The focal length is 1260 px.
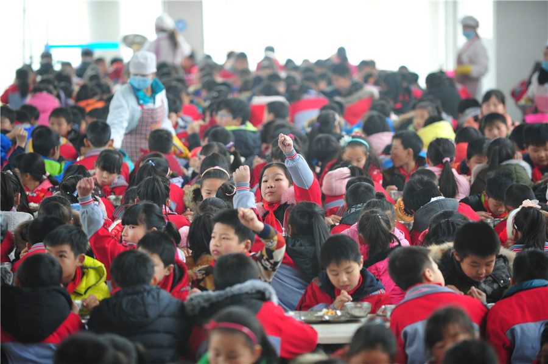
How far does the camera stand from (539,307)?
475 cm

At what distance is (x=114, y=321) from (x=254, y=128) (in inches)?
327

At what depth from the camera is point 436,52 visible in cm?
2937

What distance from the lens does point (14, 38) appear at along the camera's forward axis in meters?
20.4

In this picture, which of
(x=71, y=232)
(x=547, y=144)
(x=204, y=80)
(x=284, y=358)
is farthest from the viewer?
(x=204, y=80)

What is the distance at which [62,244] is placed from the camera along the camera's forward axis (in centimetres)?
546

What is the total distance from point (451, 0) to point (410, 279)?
22.6 metres

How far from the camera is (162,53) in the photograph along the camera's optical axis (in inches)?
865

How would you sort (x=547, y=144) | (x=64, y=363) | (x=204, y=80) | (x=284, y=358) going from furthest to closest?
(x=204, y=80) > (x=547, y=144) > (x=284, y=358) > (x=64, y=363)

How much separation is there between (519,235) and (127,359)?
2843 millimetres

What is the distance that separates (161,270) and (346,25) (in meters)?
26.7

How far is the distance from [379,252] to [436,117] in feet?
21.3

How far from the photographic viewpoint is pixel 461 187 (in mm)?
8648

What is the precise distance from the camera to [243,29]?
103ft

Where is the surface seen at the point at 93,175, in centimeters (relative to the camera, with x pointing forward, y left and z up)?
(899, 129, 5)

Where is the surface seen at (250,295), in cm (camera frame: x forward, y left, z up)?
(455, 8, -41)

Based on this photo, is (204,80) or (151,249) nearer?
(151,249)

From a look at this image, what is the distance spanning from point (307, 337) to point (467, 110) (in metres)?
10.7

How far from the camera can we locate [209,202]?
22.2 feet

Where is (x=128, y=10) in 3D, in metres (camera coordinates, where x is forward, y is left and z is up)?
(30.52, 3.52, 4.17)

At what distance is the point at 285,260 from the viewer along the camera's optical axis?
5984 millimetres

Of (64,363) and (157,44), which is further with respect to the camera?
(157,44)

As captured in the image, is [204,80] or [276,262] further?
[204,80]
